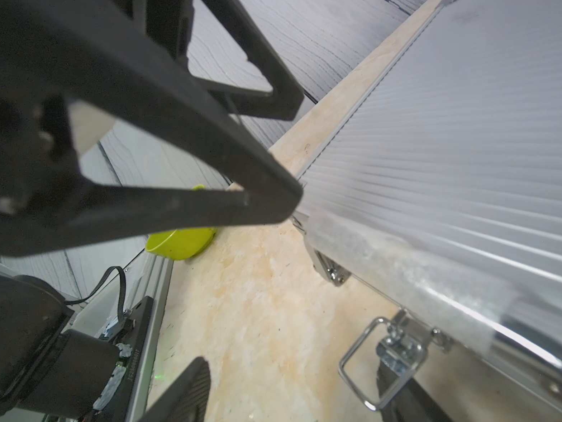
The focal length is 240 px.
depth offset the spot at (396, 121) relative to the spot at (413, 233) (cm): 4
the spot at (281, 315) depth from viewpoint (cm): 17
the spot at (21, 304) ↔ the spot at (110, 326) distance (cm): 14
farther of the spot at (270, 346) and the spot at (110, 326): spot at (110, 326)
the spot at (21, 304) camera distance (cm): 21
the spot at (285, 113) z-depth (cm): 14
